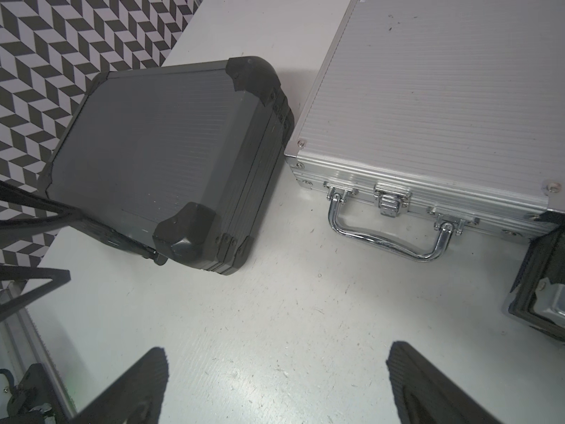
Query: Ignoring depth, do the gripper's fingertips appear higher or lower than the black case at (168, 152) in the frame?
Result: lower
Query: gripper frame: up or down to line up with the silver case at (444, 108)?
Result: up
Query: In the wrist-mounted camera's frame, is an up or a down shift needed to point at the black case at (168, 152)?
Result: up
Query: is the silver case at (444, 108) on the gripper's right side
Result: yes
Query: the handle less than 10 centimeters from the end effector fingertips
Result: no
